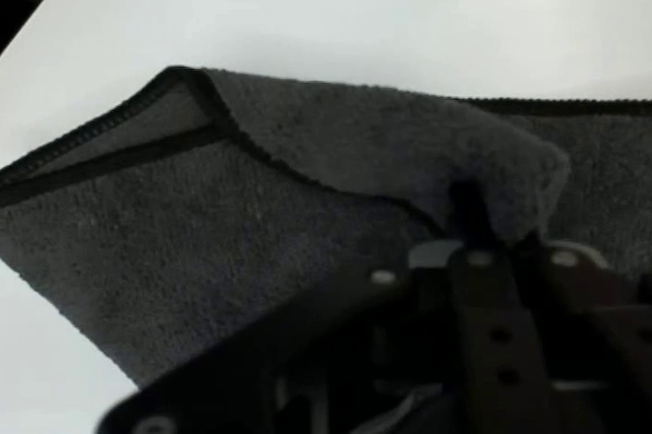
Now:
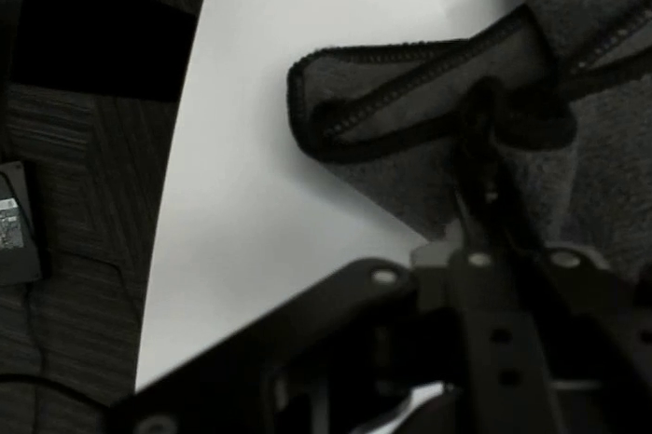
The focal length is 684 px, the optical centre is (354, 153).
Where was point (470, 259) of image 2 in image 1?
on the gripper
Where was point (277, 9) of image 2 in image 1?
[42, 86]
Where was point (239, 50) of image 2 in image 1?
[3, 106]
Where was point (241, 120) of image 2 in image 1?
out of view
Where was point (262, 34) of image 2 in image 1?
[24, 101]
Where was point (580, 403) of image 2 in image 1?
on the gripper
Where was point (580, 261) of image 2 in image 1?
on the gripper
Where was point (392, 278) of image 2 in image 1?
on the gripper
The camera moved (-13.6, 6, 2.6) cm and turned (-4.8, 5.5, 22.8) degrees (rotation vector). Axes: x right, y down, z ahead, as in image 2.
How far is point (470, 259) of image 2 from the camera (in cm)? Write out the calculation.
Same point in image 1: it moves with the camera, so can't triangulate
Estimated depth ≈ 12.7 cm
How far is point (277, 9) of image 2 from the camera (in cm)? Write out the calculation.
Same point in image 1: (42, 86)
Lens distortion: small
With the camera's turn undone = (42, 86) rotated by (4.8, -5.5, -22.8) degrees = (-54, 171)
Parallax in x = -54 - 277 = -331 px
Pixels from centre = -54 - 354 = -408 px
Depth = (focal length · move right - pixels from centre · move ahead) / parallax = (684 · (-13.6) - (-408) · 2.6) / (-331) = (-9302.4 - (-1060.8)) / (-331) = -8241.6 / (-331) = 24.9 cm
